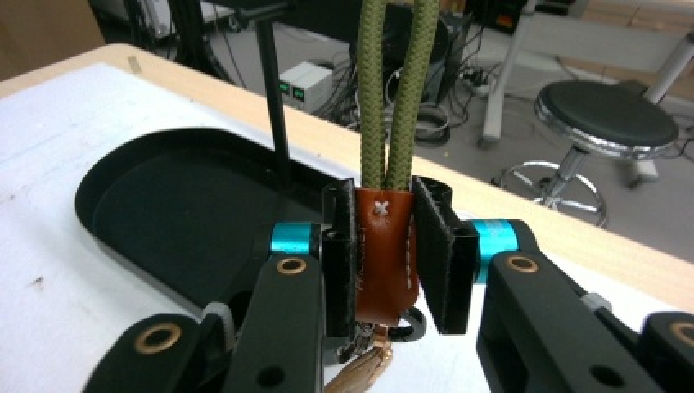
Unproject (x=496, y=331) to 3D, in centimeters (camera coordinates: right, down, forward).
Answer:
(2.9, 2.6, 6.9)

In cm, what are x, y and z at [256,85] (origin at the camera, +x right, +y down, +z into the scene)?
(-45.4, -55.4, 178.7)

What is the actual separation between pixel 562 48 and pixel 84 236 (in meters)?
1.783

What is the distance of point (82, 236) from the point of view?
29.7cm

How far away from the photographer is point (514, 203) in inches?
14.98

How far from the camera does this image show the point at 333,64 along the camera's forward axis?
195.4 cm

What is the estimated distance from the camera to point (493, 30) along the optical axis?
250.1 cm

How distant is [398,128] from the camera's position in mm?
90

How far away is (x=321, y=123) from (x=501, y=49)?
2.253 meters

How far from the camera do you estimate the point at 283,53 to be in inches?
81.07

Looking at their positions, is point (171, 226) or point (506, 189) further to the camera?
point (506, 189)

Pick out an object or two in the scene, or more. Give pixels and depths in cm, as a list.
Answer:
- thin black post (275, 90): 26.5 cm

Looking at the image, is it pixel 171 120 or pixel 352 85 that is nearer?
pixel 171 120

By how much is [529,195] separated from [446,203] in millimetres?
1335

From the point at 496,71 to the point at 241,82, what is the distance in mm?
1402

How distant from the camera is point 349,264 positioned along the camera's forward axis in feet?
0.247

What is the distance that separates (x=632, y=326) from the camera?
0.879 feet

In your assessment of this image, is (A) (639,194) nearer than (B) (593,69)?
Yes
